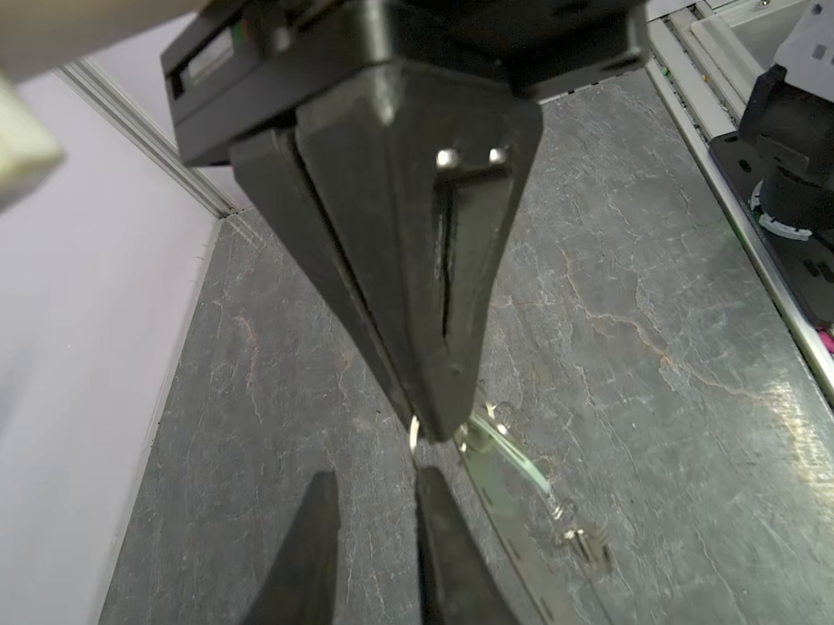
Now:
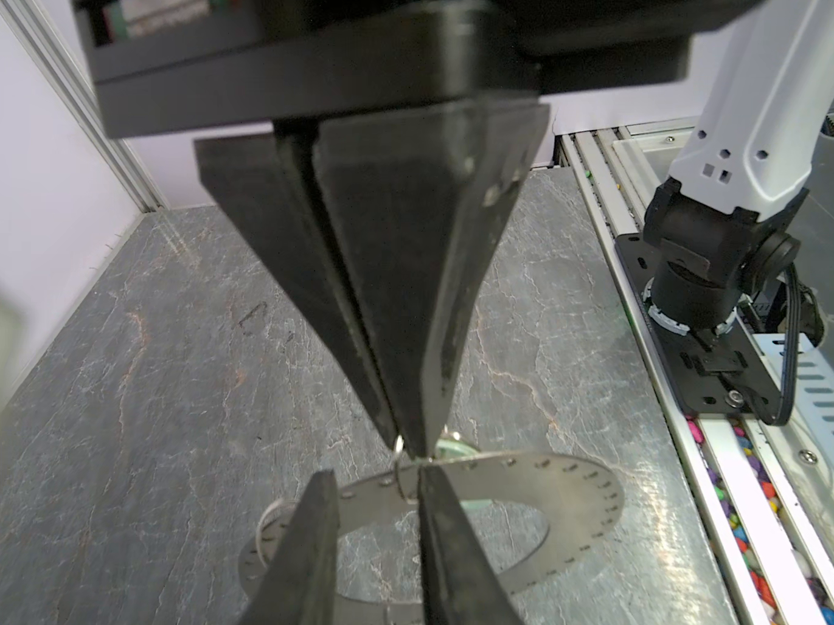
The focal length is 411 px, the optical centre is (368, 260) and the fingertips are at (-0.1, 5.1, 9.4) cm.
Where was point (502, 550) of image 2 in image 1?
[630, 485]
